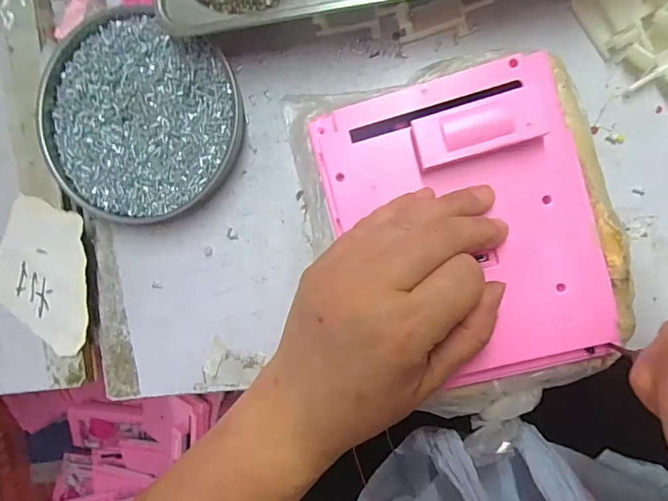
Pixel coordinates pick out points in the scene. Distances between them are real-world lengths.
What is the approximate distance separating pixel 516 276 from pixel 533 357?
0.139ft

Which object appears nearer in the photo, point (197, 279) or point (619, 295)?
point (619, 295)

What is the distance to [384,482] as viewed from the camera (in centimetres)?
35.0

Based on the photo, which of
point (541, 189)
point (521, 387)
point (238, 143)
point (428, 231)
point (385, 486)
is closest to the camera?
point (428, 231)

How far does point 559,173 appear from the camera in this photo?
225 mm

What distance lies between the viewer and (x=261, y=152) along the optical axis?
309 millimetres

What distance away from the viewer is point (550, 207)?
227mm

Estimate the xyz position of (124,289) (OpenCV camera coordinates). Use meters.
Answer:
(-0.150, 0.028, 0.328)

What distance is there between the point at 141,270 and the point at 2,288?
9.6 cm

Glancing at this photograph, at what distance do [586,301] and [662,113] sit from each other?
13.4cm

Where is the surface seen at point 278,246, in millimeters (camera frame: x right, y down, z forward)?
(-38, -3, 311)

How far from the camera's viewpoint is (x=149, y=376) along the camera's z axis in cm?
32.9

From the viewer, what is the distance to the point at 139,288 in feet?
1.066

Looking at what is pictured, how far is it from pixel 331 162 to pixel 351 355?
4.13 inches

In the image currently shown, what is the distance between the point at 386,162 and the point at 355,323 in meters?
0.095

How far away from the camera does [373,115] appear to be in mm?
237

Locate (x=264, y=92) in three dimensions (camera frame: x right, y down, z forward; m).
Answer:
(-0.047, -0.106, 0.307)

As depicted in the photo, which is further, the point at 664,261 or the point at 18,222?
the point at 18,222

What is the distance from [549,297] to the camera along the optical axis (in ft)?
0.755

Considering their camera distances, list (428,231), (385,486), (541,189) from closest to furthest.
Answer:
(428,231) < (541,189) < (385,486)

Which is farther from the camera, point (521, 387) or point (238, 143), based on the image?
point (238, 143)

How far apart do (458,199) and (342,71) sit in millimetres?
136

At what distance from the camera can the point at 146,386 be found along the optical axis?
1.078 feet
